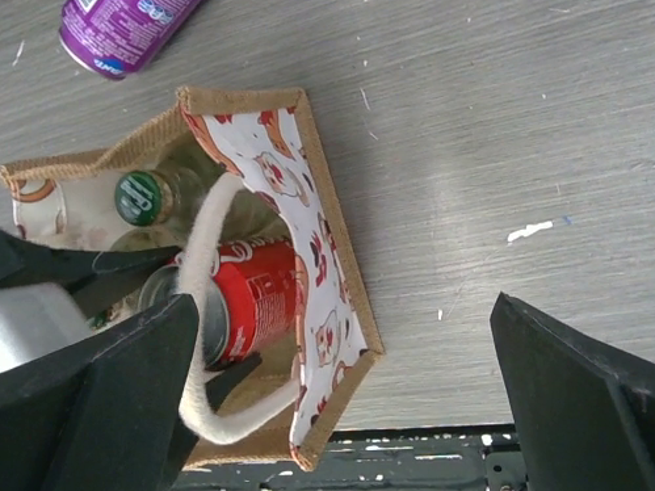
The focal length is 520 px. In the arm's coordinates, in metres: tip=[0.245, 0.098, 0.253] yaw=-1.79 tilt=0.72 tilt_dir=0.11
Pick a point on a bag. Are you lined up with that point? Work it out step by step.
Bag: at (261, 134)
Going straight down, the gripper lands at: (439, 208)
Offset right in the picture ≈ -0.095 m
Offset up in the picture ≈ 0.051 m
Picture right, in the arm's axes = (cos(yaw), sin(yaw)) = (cos(-1.79), sin(-1.79)) = (-0.217, -0.976)
Picture up, in the arm's axes = (-sin(yaw), cos(yaw)) = (0.976, -0.217)
Move = offset right · picture right + offset up · picture up = -0.095 · (-0.217, -0.976) + 0.051 · (0.976, -0.217) = (0.070, 0.082) m
Target = tip + move = (0.245, 0.098) + (0.070, 0.082) = (0.315, 0.180) m
Distance to move = √(0.070² + 0.082²) = 0.108 m
Lined up (within 0.02 m)? 0.108 ≥ 0.02, so no
